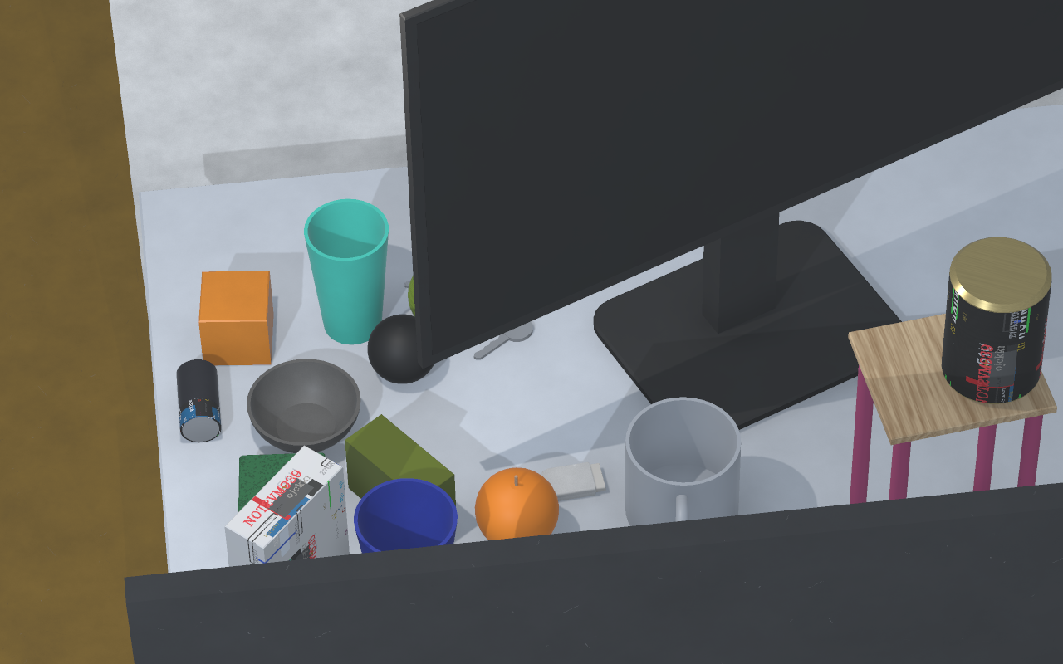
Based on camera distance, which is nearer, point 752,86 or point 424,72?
point 424,72

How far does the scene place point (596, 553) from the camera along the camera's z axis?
2597 mm

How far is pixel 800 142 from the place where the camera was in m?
3.321

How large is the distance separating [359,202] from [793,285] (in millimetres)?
369

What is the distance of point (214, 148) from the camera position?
377.6 centimetres

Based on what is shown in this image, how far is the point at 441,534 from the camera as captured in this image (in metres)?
3.266

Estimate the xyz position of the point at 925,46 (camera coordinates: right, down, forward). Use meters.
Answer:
(0.309, -0.224, 3.322)

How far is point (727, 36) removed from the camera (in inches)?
125.35

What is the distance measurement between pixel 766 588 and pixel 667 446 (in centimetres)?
71.5

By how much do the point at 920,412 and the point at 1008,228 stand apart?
0.458 meters

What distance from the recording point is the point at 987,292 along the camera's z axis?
10.014 ft

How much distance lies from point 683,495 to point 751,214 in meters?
0.243

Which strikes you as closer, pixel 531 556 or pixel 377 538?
pixel 531 556

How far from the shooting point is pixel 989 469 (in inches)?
130.53

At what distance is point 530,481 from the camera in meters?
3.290

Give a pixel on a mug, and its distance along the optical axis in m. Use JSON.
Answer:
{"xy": [682, 462], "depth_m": 3.370}

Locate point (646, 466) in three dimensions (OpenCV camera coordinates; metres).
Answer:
(0.091, 0.106, 3.356)

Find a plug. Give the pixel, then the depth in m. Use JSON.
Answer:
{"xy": [575, 480], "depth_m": 3.355}

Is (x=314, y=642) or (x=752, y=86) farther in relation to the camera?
(x=752, y=86)
